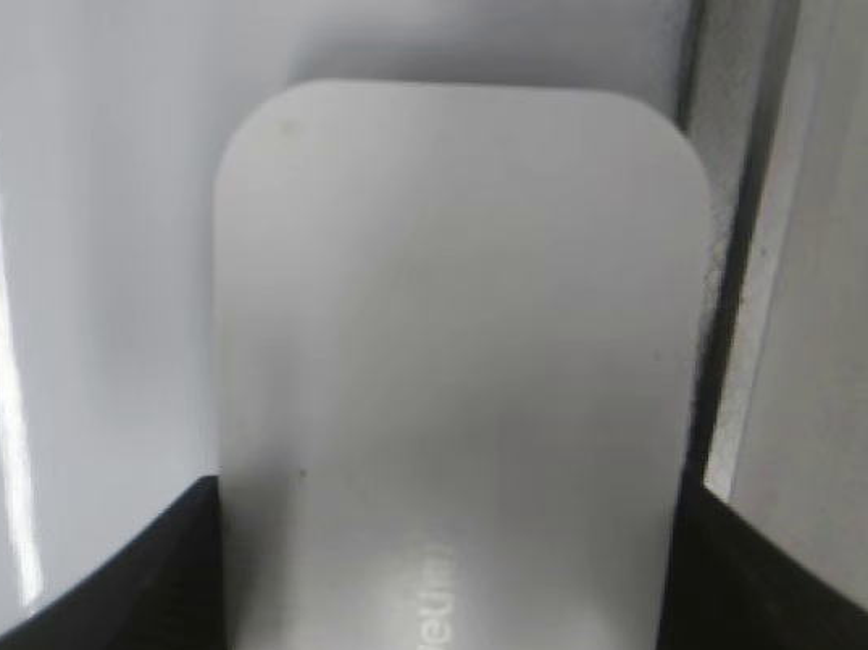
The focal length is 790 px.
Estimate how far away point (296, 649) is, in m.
0.108
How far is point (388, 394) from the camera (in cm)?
10.1
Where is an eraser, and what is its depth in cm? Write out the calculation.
Pixel: (459, 323)
Opposite edges: (220, 428), (688, 428)
Apparent span = 688 − 220 = 468 px
Actual span ≈ 6.1 cm
Distance from the camera = focal length × actual span / apparent span = 790 × 6.1 / 468 = 10.3 cm
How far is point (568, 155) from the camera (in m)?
0.096
